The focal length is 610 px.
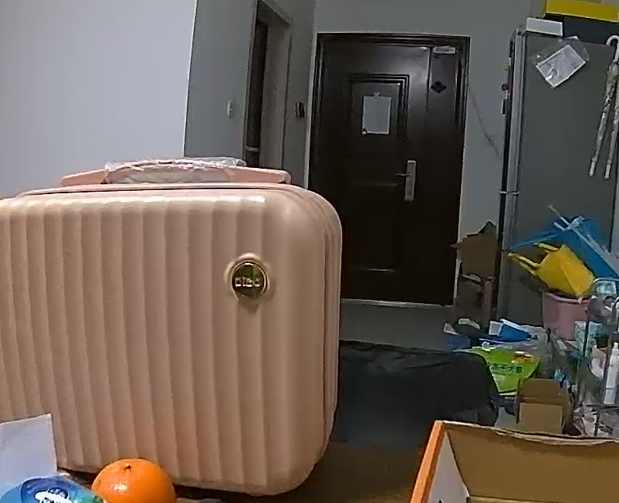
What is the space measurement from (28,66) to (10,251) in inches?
112.19

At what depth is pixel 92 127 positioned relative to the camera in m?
2.79

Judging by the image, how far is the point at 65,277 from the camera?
0.45 metres

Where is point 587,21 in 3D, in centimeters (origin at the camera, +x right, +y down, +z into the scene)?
(134.7, -123.7, 276.6)

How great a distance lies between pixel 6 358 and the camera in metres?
0.47

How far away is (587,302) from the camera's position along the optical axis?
2267 mm

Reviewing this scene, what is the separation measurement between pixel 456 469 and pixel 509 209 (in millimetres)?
2632

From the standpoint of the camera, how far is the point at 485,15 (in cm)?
442.9

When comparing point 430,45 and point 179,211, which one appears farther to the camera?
point 430,45

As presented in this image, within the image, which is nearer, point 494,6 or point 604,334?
point 604,334

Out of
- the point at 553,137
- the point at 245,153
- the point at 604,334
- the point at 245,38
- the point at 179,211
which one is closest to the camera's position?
the point at 179,211

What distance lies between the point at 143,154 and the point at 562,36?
206.6 centimetres

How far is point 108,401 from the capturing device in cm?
45.6

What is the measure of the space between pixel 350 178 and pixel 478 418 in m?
3.80

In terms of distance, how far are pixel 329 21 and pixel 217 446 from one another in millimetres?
4719

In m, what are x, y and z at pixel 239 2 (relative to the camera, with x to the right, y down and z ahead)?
(-0.425, -1.369, 3.164)

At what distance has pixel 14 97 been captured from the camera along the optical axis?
286.9cm

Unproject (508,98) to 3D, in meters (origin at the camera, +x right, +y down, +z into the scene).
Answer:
(0.973, -0.803, 2.947)

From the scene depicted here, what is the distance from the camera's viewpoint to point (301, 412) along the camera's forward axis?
43.7cm

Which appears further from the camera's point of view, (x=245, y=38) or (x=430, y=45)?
(x=430, y=45)

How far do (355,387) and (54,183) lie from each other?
2.21 metres

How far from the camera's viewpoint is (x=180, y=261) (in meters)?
0.43

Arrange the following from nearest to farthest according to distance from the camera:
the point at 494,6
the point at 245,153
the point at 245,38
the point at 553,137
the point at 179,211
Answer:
1. the point at 179,211
2. the point at 553,137
3. the point at 245,38
4. the point at 245,153
5. the point at 494,6
